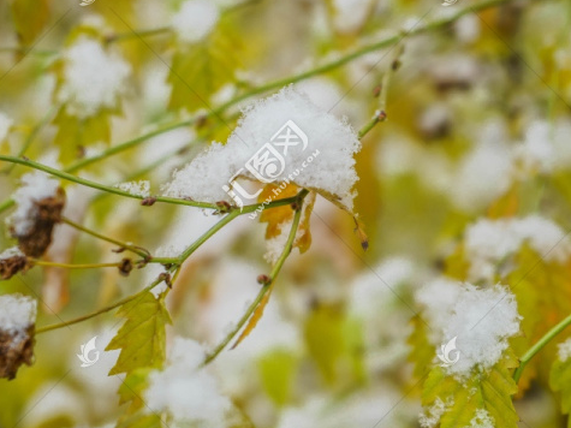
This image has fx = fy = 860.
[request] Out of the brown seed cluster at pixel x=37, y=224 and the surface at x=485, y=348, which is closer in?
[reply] the surface at x=485, y=348
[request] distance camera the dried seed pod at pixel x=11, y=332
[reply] 15.3 cm
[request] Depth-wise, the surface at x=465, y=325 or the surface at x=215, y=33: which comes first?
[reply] the surface at x=465, y=325
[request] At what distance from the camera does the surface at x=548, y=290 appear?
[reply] 18.1 cm
